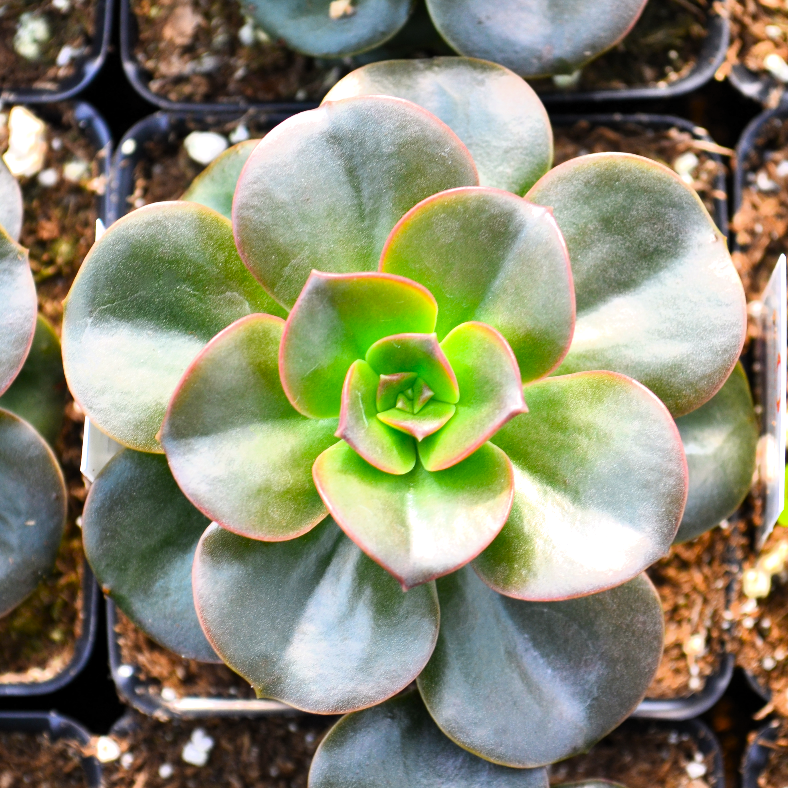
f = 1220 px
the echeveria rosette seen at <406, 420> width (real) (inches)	3.6
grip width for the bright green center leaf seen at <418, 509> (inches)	1.0
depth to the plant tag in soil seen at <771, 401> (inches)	8.2
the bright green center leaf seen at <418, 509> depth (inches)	6.4
